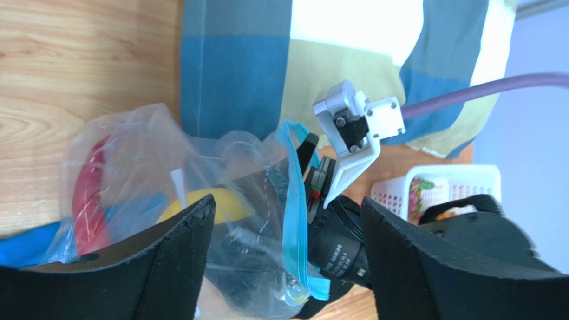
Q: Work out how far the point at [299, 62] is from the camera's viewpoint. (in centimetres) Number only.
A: 30.4
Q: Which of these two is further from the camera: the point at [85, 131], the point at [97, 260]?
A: point at [85, 131]
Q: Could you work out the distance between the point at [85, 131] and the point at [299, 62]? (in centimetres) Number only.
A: 23.7
